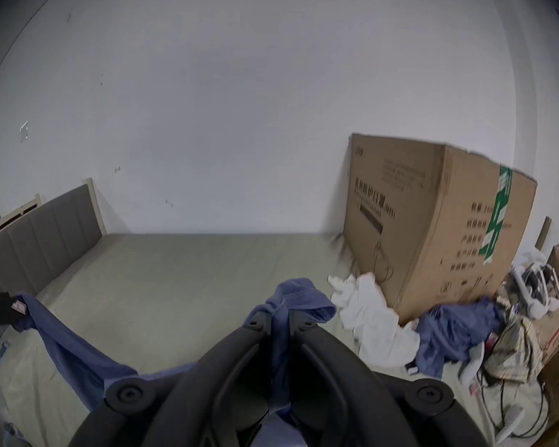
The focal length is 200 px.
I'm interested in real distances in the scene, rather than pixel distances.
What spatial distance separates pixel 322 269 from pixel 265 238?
1.139 ft

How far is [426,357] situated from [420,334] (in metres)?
0.07

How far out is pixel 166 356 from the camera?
39.6cm

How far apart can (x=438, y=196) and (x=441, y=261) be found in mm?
175

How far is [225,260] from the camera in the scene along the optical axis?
809 millimetres

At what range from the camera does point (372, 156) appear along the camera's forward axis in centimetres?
65.4

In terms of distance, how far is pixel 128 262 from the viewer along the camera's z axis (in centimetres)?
76.8

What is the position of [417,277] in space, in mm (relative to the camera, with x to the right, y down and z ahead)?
(338, 130, 417)

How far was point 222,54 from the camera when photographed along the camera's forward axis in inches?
27.50

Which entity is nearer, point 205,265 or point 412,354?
point 412,354

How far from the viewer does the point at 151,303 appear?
56.3cm

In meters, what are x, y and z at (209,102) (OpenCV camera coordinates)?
(-0.319, -0.555, 0.798)

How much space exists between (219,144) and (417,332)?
1027 mm

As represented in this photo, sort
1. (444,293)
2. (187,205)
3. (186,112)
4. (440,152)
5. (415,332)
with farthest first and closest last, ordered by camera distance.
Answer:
(187,205) → (186,112) → (444,293) → (415,332) → (440,152)

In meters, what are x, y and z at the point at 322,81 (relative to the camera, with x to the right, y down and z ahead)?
(0.192, -0.630, 0.757)

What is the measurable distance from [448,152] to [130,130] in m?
1.29

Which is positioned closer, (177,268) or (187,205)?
(177,268)

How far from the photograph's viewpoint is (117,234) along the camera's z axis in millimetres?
1039

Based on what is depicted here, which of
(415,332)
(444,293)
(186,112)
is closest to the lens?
(415,332)

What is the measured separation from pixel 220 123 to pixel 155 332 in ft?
2.83

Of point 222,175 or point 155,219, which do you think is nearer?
point 222,175

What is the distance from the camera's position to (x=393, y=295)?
1.625ft

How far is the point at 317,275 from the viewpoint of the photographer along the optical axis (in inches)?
28.53
